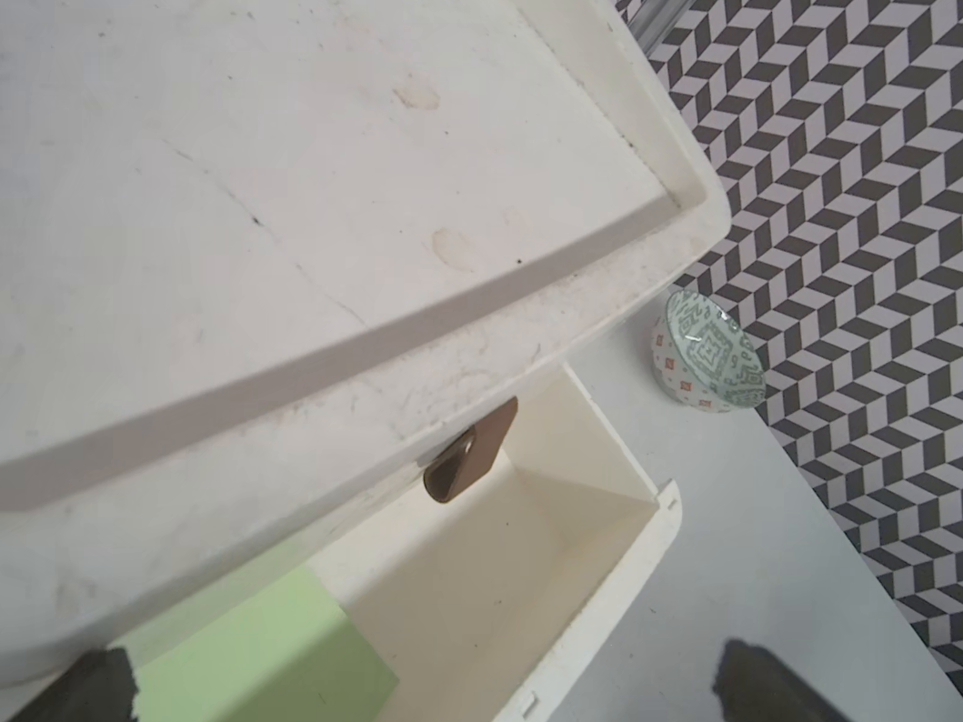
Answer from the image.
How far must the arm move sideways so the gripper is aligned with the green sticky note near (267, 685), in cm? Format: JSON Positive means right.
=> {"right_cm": -4.9}
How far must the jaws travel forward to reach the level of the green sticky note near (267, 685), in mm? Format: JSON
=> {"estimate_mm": 82}
